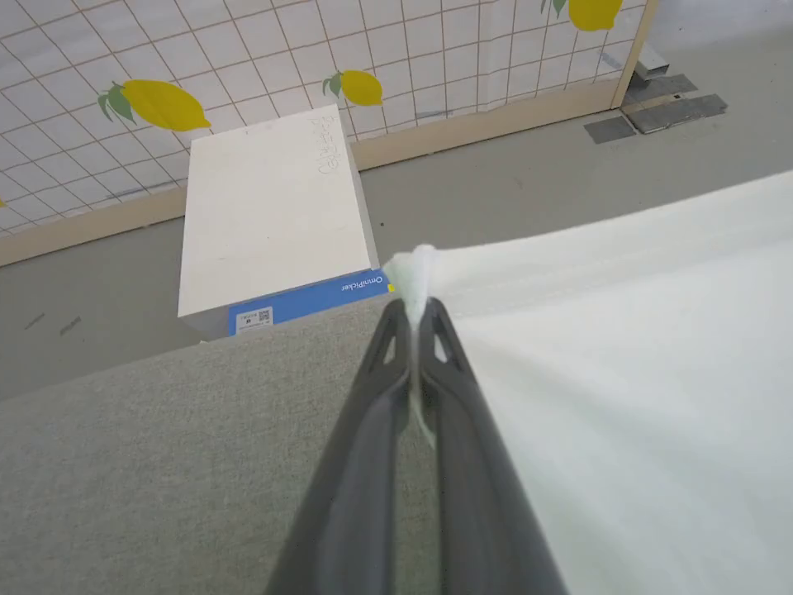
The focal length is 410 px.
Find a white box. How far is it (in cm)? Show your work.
Position in the image: (277, 226)
Endpoints: (184, 244), (363, 199)
Apparent size = √((363 - 184)² + (244 - 199)²) = 185 px
True size ≈ 22.2 cm
Distance from the camera = focal length · true size / apparent size = 410 · 22.2 / 185 = 49.2 cm
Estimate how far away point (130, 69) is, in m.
0.469
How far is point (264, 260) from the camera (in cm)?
45.9
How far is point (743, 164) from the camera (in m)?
0.583
